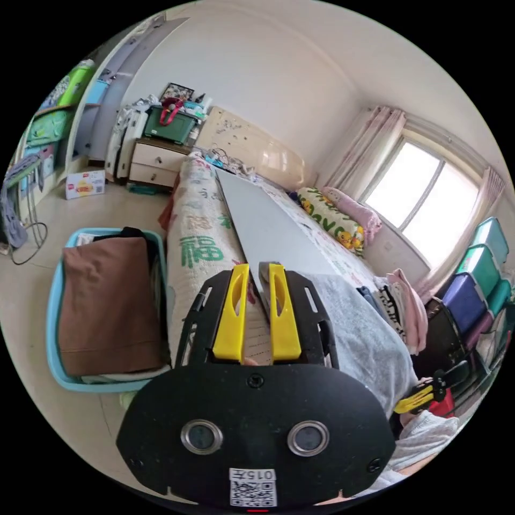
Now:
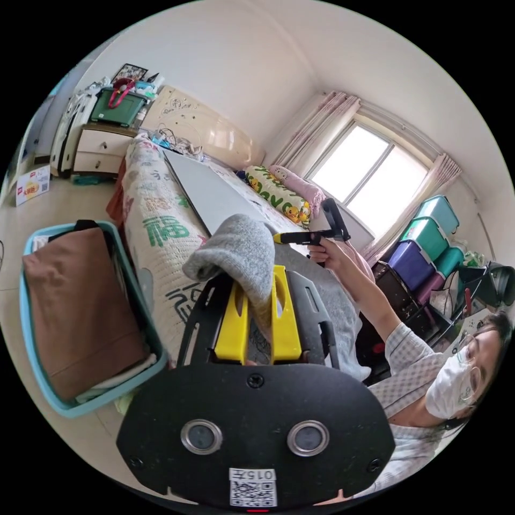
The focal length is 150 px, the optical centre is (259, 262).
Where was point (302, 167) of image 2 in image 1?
[356, 188]
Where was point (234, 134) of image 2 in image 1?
[287, 156]
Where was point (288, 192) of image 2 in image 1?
[341, 216]
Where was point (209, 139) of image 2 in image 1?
[262, 160]
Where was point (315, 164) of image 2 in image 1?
[369, 186]
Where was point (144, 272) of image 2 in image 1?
[170, 290]
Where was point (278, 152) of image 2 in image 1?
[331, 173]
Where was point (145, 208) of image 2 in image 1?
[185, 226]
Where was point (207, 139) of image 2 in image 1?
[260, 160]
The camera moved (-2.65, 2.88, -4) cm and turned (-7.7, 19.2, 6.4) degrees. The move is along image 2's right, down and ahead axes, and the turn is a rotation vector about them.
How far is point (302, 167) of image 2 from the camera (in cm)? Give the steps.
Match in image 1: (356, 188)
Lens distortion: too large to triangulate
Depth: about 201.8 cm
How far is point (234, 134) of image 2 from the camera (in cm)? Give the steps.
Match in image 1: (287, 156)
Lens distortion: too large to triangulate
Depth: about 177.3 cm
